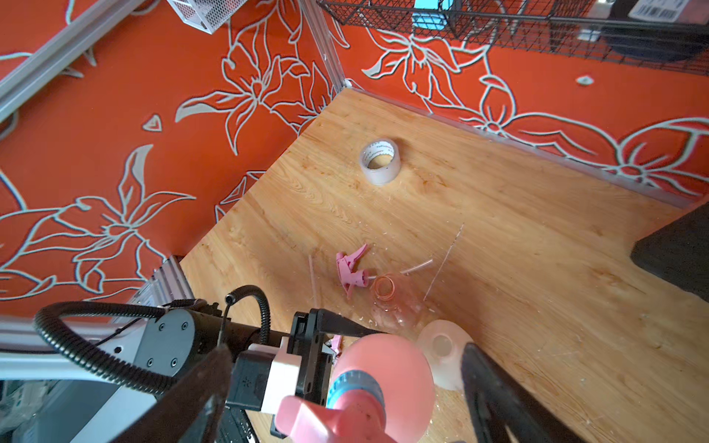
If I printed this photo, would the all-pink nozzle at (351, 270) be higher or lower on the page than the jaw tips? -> higher
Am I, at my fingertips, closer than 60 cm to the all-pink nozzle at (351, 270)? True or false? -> true
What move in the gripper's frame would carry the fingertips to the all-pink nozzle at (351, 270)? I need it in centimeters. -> right 0.5 cm, down 22.9 cm, forward 34.1 cm
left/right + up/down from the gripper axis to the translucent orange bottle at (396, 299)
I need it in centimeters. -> right 6.7 cm, down 16.6 cm
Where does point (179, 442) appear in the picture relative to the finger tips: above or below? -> below
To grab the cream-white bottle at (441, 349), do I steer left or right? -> right
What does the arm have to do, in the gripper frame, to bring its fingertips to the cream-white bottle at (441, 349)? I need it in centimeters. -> right 10.5 cm, down 16.3 cm, forward 12.6 cm
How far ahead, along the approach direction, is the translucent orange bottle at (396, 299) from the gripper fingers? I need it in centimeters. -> around 20.3 cm
